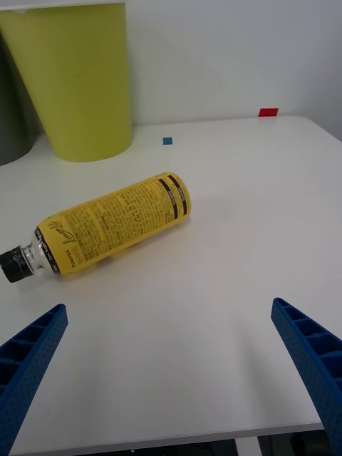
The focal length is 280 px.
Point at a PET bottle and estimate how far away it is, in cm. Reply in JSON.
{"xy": [114, 221], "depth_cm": 28.6}
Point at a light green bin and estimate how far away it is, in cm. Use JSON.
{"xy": [75, 75], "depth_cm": 41.4}
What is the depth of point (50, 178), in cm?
47.3
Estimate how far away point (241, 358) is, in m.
0.22
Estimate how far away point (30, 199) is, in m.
0.42
